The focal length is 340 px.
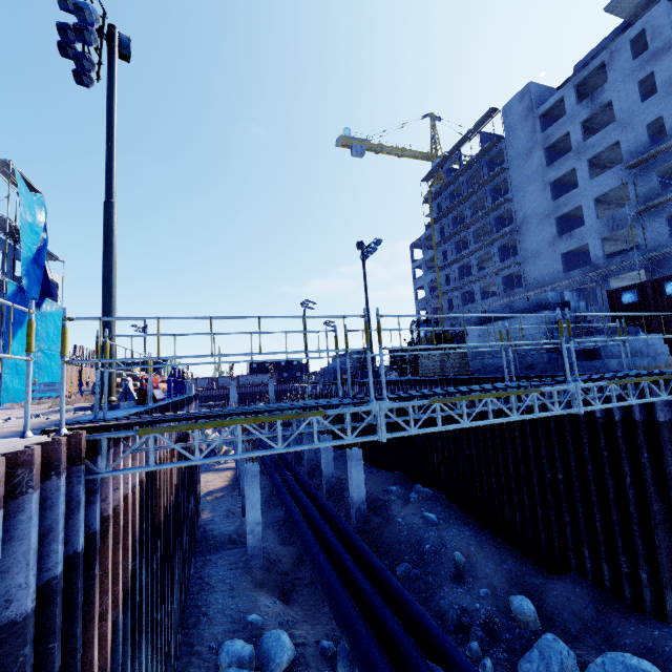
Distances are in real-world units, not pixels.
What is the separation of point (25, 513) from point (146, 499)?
4664mm

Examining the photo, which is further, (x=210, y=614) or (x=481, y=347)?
(x=481, y=347)

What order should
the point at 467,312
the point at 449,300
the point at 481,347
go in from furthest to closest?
the point at 449,300 > the point at 467,312 > the point at 481,347

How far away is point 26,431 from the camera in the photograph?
341cm

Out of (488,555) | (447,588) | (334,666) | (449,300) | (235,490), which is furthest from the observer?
(449,300)

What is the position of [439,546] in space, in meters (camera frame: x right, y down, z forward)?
(4.02, 8.17, 13.05)

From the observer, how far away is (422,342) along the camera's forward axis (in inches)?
901

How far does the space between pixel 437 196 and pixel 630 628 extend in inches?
2101

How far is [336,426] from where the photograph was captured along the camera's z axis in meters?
6.20

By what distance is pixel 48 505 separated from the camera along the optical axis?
10.2 ft

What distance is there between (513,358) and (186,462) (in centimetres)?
1281

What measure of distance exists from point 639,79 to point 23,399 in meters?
53.8

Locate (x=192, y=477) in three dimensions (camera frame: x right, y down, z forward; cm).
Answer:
(-679, 669, 1592)

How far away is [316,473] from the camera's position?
88.8 ft

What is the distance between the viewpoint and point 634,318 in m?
22.5

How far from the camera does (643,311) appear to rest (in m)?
22.0

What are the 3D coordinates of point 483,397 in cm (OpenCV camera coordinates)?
(244, 101, 555)

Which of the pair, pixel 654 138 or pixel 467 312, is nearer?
pixel 654 138

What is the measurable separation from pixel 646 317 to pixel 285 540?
86.0 feet

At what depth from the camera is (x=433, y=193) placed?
5344cm

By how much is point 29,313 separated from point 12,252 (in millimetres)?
30173

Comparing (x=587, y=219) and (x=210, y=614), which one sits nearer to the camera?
(x=210, y=614)

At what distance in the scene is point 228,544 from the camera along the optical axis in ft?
54.2
